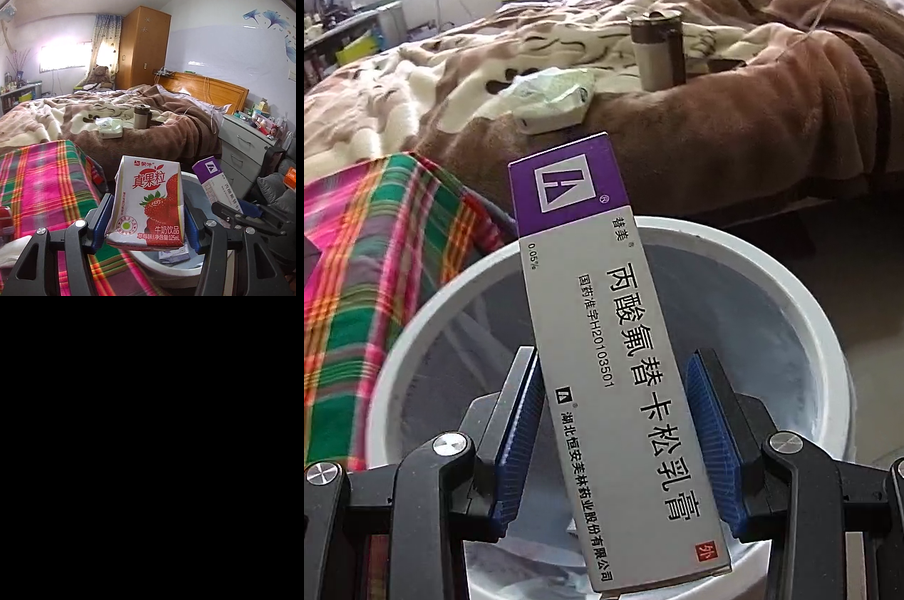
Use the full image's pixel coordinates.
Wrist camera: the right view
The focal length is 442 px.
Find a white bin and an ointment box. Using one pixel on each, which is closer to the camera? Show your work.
White bin: pixel (806, 308), depth ≈ 20.3 cm
Ointment box: pixel (621, 378), depth ≈ 10.6 cm
Depths: 10.6 < 20.3
Closer: ointment box
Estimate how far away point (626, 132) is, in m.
0.565
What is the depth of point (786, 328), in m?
0.217
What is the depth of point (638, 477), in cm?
9.4
